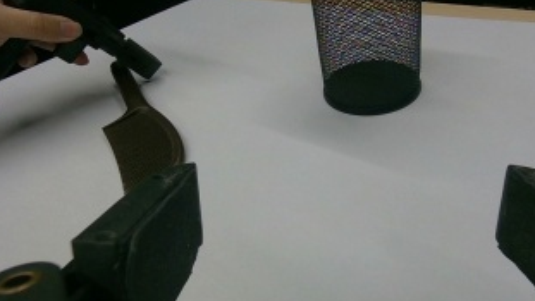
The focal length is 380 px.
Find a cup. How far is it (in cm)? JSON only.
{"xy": [368, 35], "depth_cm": 25.4}
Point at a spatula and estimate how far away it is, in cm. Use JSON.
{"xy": [141, 138], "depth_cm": 30.5}
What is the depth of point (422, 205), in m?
0.217
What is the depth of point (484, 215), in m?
0.205
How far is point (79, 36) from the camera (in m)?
0.337
